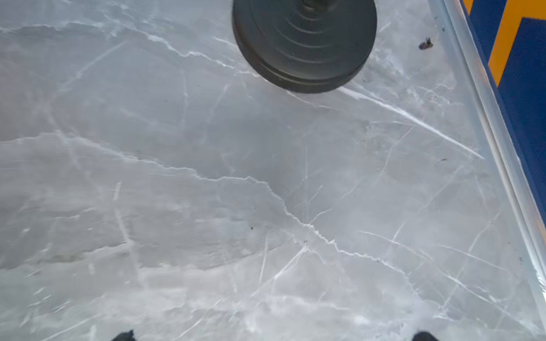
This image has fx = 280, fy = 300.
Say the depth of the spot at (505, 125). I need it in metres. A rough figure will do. 0.29 metres.
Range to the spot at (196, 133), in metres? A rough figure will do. 0.20 metres.
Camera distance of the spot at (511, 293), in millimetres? 201 millimetres.
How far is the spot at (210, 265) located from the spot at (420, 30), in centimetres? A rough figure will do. 25 centimetres.
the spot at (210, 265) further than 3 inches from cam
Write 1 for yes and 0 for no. 1
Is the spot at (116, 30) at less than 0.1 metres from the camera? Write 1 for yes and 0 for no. 0
